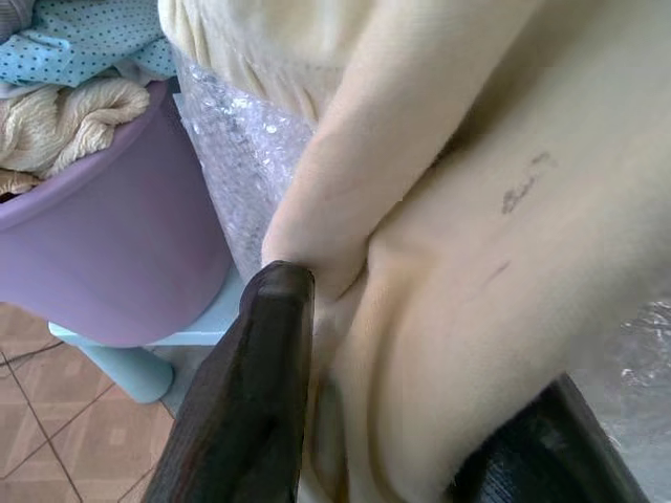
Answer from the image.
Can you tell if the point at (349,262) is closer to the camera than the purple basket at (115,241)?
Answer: Yes
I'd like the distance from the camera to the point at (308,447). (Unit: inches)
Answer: 2.8 inches
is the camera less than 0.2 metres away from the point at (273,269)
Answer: Yes
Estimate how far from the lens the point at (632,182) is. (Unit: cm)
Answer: 6.0 centimetres
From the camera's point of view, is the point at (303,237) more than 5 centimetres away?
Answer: Yes
